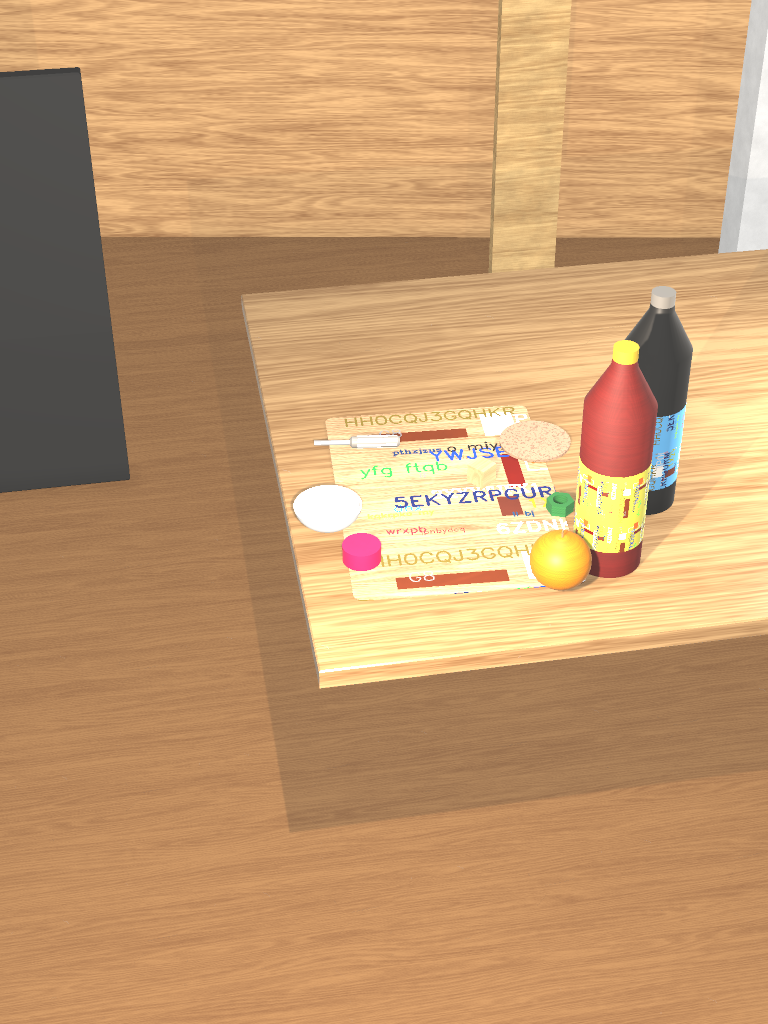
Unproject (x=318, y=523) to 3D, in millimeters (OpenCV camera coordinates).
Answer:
(-86, 15, 2085)

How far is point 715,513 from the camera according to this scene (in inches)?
82.97

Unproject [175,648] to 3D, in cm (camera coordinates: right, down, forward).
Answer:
(-43.1, 28.2, 326.6)

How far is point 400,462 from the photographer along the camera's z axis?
2.206 metres

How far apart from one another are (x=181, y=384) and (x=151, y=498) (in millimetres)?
507

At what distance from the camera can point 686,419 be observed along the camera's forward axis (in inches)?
90.28

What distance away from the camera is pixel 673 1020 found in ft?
8.305

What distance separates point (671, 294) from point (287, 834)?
4.426 ft

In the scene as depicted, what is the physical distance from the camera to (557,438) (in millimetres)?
2245

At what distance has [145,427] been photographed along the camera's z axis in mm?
3940

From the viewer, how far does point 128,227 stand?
4774 millimetres

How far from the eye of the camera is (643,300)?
2582mm

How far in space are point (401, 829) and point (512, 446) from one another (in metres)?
0.932

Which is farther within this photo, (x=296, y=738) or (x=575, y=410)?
(x=296, y=738)

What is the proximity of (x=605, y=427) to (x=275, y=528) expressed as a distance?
180.9 cm

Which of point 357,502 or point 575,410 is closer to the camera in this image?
point 357,502

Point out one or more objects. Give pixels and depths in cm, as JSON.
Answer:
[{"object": "screwdriver", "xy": [365, 441], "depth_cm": 222.4}, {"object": "bowl", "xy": [327, 508], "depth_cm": 211.1}]

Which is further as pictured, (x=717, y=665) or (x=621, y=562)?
(x=717, y=665)
